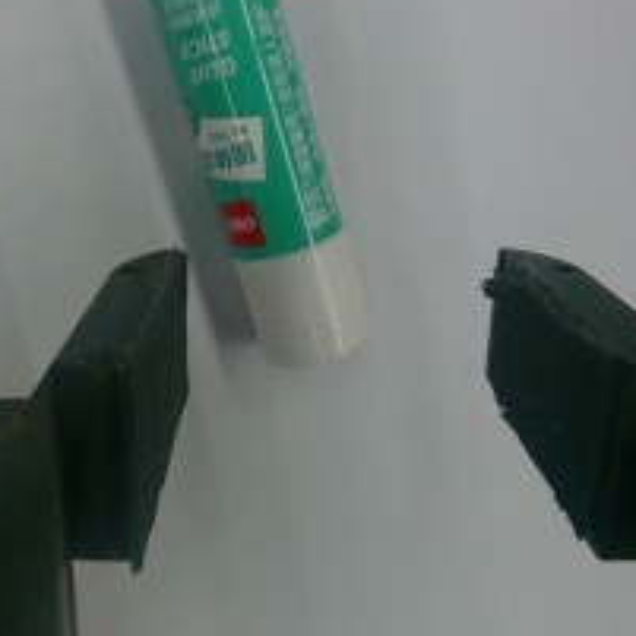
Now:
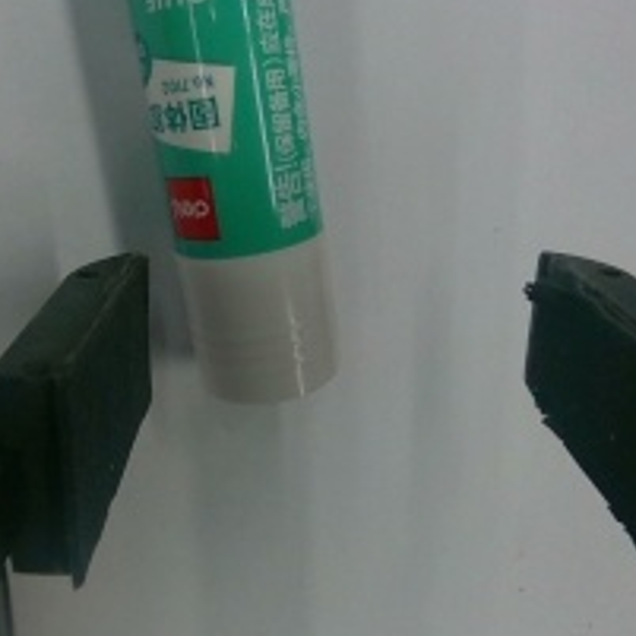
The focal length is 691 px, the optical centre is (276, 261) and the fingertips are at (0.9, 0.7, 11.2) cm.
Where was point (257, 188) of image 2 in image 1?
[289, 203]
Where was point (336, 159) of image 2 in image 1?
[348, 168]
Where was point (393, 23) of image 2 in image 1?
[379, 55]
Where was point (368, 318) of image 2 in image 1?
[390, 291]
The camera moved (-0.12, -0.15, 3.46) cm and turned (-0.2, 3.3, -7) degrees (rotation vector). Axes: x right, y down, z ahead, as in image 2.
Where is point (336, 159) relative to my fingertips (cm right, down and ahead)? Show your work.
In image 1: (348, 168)
Lens distortion: small
Corrected for the turn = (348, 168) rotated by (0.2, -3.3, 7) degrees = (319, 173)
Disparity in x = 319 - 336 = -17 px
Pixels from centre = 319 - 276 = 43 px
Depth = (focal length * move right - pixels from centre * move ahead) / disparity = (691 * (-0.12) - 43 * 3.46) / (-17) = (-82.92 - 148.78) / (-17) = -231.7 / (-17) = 13.6 cm
Right of the camera = (x - centre x) * depth / focal length = (336 - 276) * 13.6 / 691 = 1.2 cm
Down from the camera = (y - centre y) * depth / focal length = (159 - 261) * 13.6 / 691 = -2.0 cm
From the fingertips = (right, down, depth) - fingertips = (1.2, -2.0, 13.6) - (0.9, 0.7, 11.2) = (0.3, -2.7, 2.4) cm
Between the fingers? no
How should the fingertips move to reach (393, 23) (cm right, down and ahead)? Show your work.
In image 1: (379, 55)
Lens distortion: small
Corrected for the turn = (379, 55) rotated by (0.2, -3.3, 7) degrees = (363, 66)
Disparity in y = 66 - 23 = 43 px
Pixels from centre = 66 - 261 = -195 px
Depth = (focal length * move down - pixels from centre * move ahead) / disparity = (691 * (-0.15) - (-195) * 3.46) / 43 = (-103.65 - (-674.7)) / 43 = 571.05 / 43 = 13.3 cm
Right of the camera = (x - centre x) * depth / focal length = (393 - 276) * 13.3 / 691 = 2.3 cm
Down from the camera = (y - centre y) * depth / focal length = (23 - 261) * 13.3 / 691 = -4.6 cm
From the fingertips = (right, down, depth) - fingertips = (2.3, -4.6, 13.3) - (0.9, 0.7, 11.2) = (1.4, -5.3, 2.1) cm
Between the fingers? no
